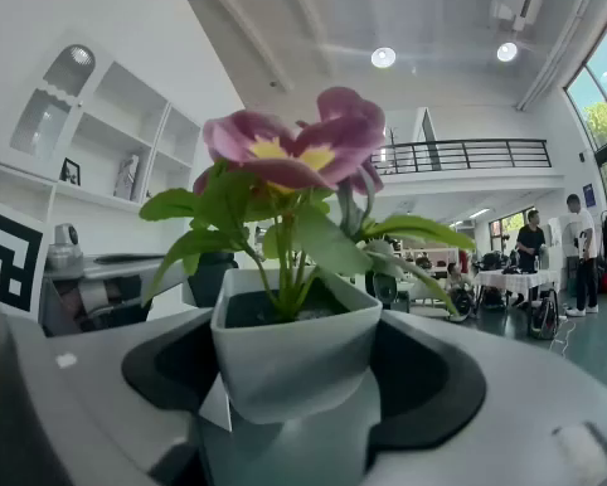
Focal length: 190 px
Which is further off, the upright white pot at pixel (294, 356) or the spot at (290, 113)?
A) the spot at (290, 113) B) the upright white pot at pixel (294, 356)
A)
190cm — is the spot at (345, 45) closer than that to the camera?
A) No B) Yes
A)
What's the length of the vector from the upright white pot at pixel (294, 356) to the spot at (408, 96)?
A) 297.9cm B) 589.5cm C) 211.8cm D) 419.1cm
B)
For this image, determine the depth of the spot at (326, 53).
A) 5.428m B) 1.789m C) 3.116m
C)
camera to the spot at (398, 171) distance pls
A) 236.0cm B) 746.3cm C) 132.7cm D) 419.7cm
D)
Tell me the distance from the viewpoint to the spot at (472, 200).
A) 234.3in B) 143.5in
B)
